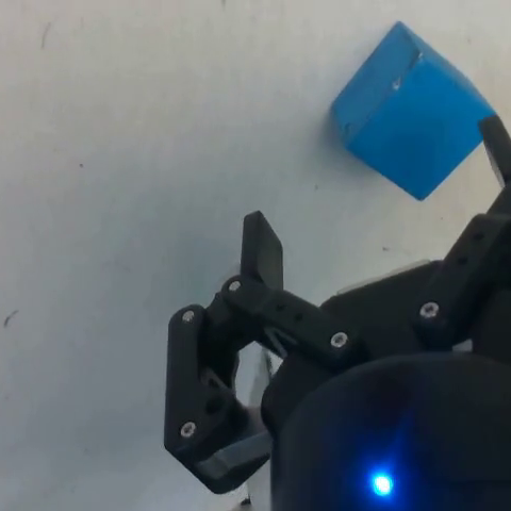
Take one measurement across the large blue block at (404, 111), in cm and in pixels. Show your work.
Actual size: about 6.6 cm
Opposite edges: (356, 71), (463, 160)
Size in the image = sqrt((463 - 356)^2 + (160 - 71)^2) = 139 px
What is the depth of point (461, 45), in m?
0.305
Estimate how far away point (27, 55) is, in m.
0.295
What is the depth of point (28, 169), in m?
0.328
